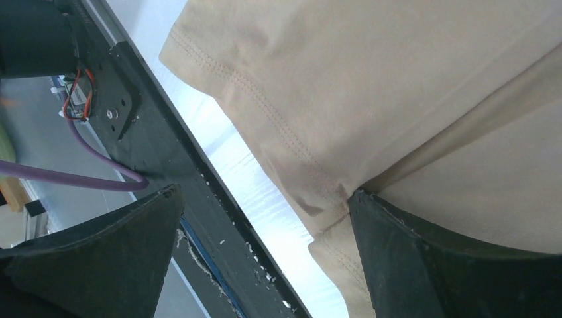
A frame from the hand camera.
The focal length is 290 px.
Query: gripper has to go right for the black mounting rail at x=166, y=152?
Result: no
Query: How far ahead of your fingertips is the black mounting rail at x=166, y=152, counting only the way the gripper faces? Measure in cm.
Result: approximately 7.8cm
